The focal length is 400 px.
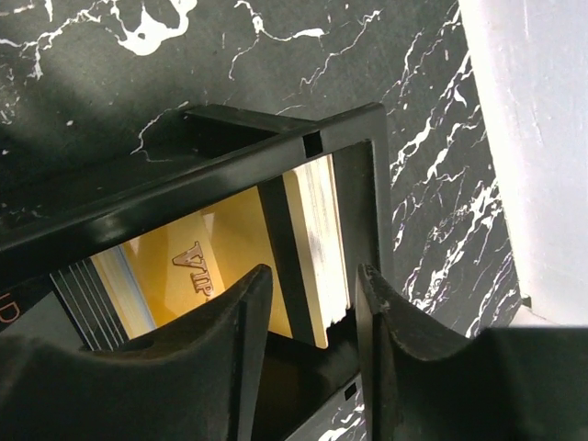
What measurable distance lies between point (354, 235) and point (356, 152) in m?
0.04

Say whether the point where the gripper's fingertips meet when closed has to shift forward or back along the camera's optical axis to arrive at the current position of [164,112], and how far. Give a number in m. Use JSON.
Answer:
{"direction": "forward", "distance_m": 0.020}

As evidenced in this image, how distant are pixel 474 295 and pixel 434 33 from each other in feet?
0.93

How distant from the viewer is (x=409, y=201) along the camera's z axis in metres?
0.29

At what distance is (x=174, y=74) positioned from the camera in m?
0.17

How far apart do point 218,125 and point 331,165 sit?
4.8cm

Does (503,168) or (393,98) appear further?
(503,168)

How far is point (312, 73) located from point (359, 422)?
0.945 feet

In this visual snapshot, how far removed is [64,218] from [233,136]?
7.4 centimetres

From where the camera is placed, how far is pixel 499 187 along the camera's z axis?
383mm

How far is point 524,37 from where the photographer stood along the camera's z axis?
265 millimetres

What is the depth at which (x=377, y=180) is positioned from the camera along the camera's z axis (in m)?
0.15

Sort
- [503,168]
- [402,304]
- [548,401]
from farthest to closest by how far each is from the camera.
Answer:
[503,168] > [402,304] > [548,401]

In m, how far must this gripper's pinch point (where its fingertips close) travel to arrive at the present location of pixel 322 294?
0.02

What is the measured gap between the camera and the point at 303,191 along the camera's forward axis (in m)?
0.14

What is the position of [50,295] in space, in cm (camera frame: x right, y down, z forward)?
(-8.8, 2.7, 15.3)

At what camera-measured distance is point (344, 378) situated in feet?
0.55

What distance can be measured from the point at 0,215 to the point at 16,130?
0.03 metres

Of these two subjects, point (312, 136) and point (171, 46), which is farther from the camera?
point (171, 46)

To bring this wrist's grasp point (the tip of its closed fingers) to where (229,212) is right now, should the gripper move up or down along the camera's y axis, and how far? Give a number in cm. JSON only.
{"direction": "up", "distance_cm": 2.2}

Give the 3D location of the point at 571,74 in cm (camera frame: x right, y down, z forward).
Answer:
(19.6, -10.3, 26.3)

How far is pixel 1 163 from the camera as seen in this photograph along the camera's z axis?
142mm

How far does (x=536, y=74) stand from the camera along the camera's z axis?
0.28 m

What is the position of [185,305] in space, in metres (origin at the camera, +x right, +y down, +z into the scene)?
(-0.048, 0.038, 0.183)

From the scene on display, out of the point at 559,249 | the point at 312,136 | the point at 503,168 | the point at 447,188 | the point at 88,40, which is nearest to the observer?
the point at 312,136

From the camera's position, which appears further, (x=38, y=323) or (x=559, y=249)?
(x=559, y=249)

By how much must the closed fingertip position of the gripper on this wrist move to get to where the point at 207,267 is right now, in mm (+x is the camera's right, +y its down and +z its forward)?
(-45, 2, 35)
